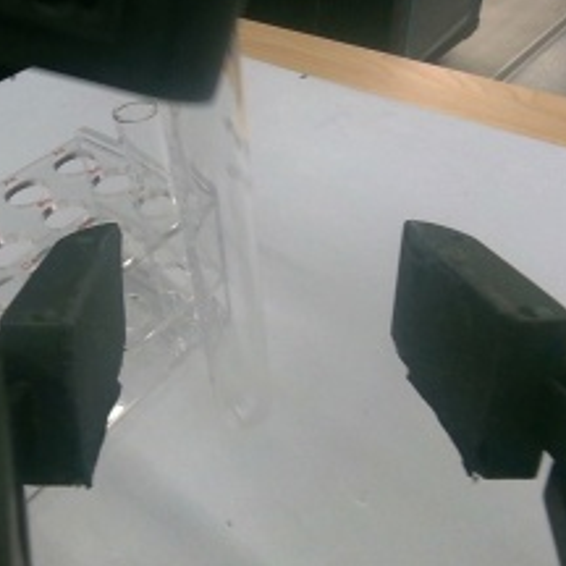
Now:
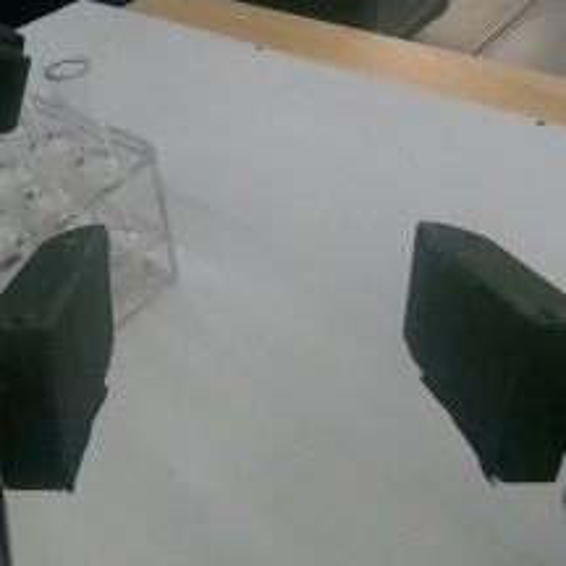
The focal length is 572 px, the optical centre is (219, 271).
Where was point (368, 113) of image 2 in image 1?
[418, 146]
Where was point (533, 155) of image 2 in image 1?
out of view
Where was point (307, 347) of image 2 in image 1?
[367, 393]
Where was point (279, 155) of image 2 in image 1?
[328, 189]
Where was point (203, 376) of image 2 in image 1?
[259, 421]
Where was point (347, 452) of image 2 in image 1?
[413, 509]
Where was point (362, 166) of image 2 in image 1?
[415, 201]
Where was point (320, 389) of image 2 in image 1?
[382, 439]
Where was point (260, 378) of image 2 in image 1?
[319, 426]
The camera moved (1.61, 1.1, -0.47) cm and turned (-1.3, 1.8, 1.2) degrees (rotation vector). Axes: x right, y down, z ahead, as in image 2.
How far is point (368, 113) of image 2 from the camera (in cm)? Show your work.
Match in image 1: (418, 146)
Lens distortion: small
Corrected for the turn = (418, 146) rotated by (1.3, -1.8, -1.2) degrees = (396, 130)
Disparity in x = 396 - 368 = 28 px
Pixels from centre = 396 - 219 = 177 px
Depth = (focal length * move right - pixels from centre * move ahead) / disparity = (572 * 1.61 - 177 * (-0.47)) / 28 = (920.92 - (-83.19)) / 28 = 1004.11 / 28 = 35.9 cm
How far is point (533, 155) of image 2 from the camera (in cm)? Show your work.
Match in image 1: out of view, so can't triangulate
Depth by eye: about 30.6 cm
